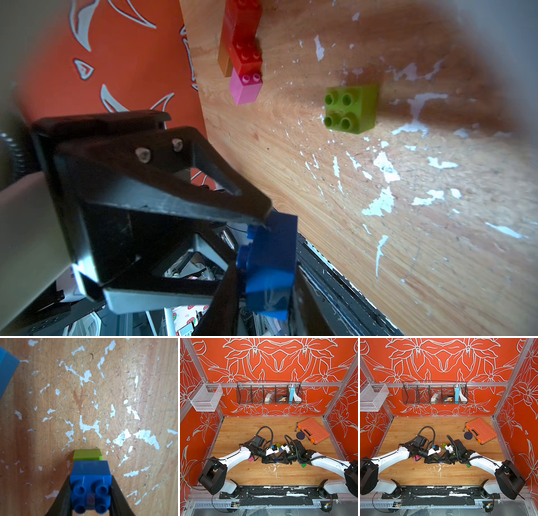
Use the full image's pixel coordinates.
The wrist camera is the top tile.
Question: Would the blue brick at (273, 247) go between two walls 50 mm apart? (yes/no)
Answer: yes

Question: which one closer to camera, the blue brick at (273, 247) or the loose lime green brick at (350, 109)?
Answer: the blue brick

